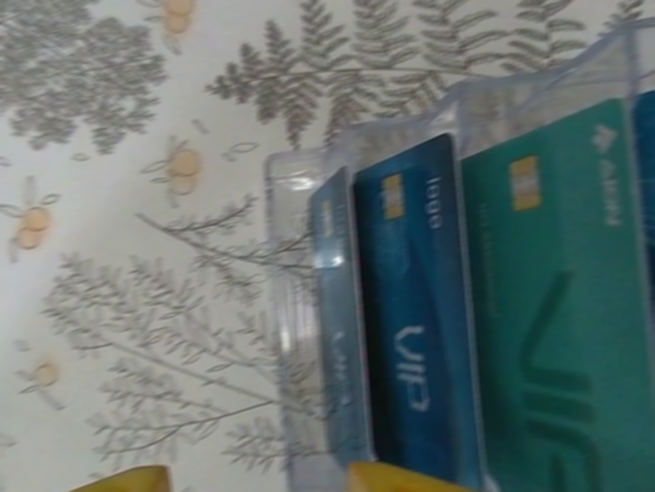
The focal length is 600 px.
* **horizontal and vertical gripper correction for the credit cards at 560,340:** Right by 6.1 cm and up by 0.8 cm
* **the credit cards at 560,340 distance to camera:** 11.9 cm
